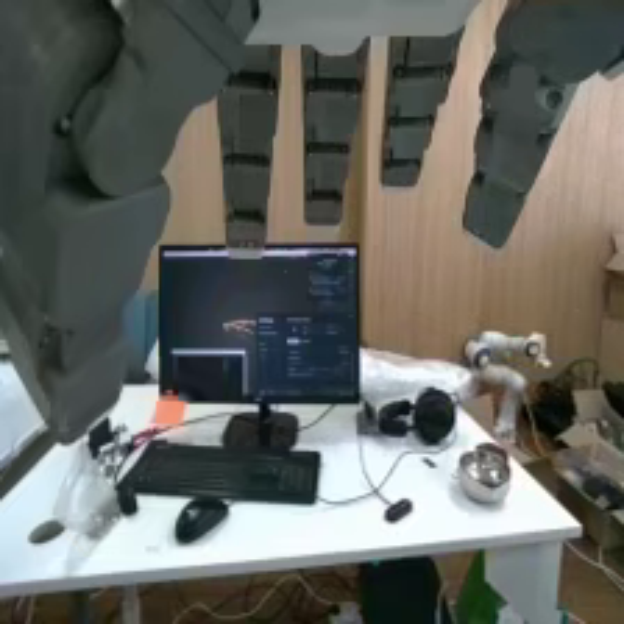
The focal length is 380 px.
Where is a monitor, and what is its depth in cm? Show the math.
Location: (282, 327)
Edges: (160, 345), (357, 345)
Size in pixels = 357 - 160 = 197 px
Physical size ~ 53.3 cm
Depth = focal length * physical size / size in pixels = 380 * 53.3 / 197 = 102.8 cm
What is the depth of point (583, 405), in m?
2.403
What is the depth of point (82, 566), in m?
0.658
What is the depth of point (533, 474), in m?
1.838
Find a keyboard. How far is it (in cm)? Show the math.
Location: (165, 469)
Edges: (136, 466), (316, 479)
Size in pixels = sqrt((316 - 136)**2 + (479 - 466)**2) = 180 px
Physical size ~ 43.0 cm
Depth = focal length * physical size / size in pixels = 380 * 43.0 / 180 = 90.8 cm
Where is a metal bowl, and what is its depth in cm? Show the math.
Location: (483, 472)
Edges: (461, 474), (508, 474)
Size in pixels = 508 - 461 = 47 px
Physical size ~ 10.5 cm
Depth = focal length * physical size / size in pixels = 380 * 10.5 / 47 = 84.9 cm
